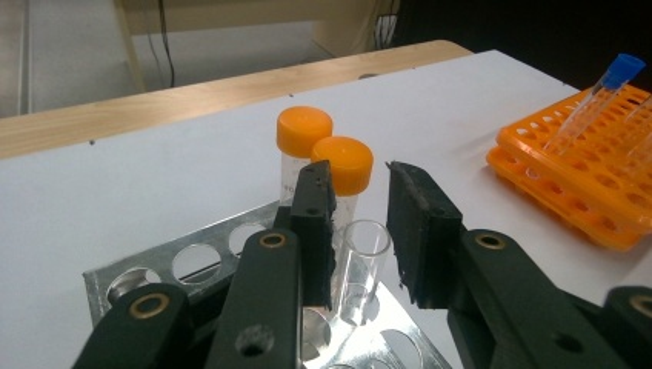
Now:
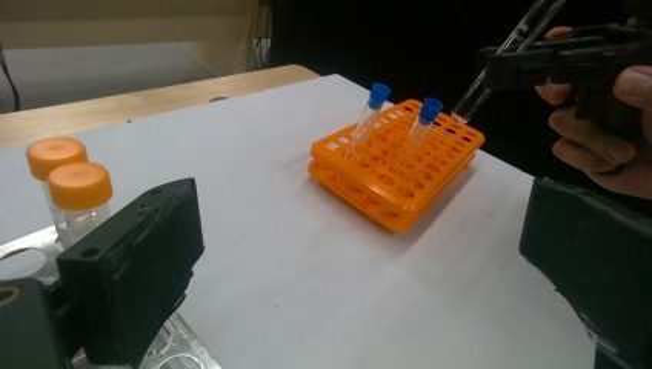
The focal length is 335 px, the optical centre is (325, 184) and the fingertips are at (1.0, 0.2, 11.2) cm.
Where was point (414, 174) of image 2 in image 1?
[639, 177]
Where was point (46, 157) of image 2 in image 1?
[301, 129]
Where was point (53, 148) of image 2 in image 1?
[302, 119]
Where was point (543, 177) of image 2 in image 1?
out of view
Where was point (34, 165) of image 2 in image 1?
[285, 136]
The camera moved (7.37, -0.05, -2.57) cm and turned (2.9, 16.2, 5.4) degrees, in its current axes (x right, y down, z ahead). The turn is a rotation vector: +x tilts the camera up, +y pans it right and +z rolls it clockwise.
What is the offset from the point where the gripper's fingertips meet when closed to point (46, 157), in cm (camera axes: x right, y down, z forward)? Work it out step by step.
Same point in image 1: (301, 129)
Lens distortion: small
Without the rotation = (301, 129) rotated by (-2.9, -16.2, -5.4) degrees = (197, 151)
Parallax in x = 197 - 46 = 151 px
Pixels from centre = 197 - 325 = -128 px
Depth = (focal length × move right - pixels from centre × move ahead) / parallax = (335 × 7.37 - (-128) × (-2.57)) / 151 = (2468.95 - 328.96) / 151 = 2139.99 / 151 = 14.2 cm
Right of the camera ≈ -12.0 cm
Down from the camera ≈ -1.2 cm
From the fingertips = (right, down, depth) - fingertips = (-12.0, -1.2, 14.2) - (1.0, 0.2, 11.2) = (-13.0, -1.4, 3.0) cm
Between the fingers? no
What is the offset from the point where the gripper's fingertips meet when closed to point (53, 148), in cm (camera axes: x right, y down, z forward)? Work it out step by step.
Same point in image 1: (302, 119)
Lens distortion: small
Without the rotation = (302, 119) rotated by (-2.9, -16.2, -5.4) degrees = (197, 140)
Parallax in x = 197 - 53 = 144 px
Pixels from centre = 197 - 325 = -128 px
Depth = (focal length × move right - pixels from centre × move ahead) / parallax = (335 × 7.37 - (-128) × (-2.57)) / 144 = (2468.95 - 328.96) / 144 = 2139.99 / 144 = 14.9 cm
Right of the camera ≈ -12.3 cm
Down from the camera ≈ -1.6 cm
From the fingertips = (right, down, depth) - fingertips = (-12.3, -1.6, 14.9) - (1.0, 0.2, 11.2) = (-13.3, -1.8, 3.7) cm
Between the fingers? no
